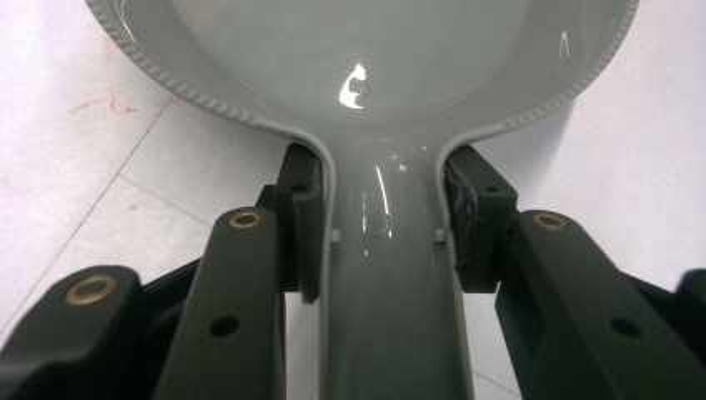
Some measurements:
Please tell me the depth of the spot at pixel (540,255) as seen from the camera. 6.6 centimetres
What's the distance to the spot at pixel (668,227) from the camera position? 13.1 centimetres
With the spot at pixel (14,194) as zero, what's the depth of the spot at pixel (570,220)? -4.2 centimetres
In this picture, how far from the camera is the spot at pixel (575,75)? 10.0 centimetres
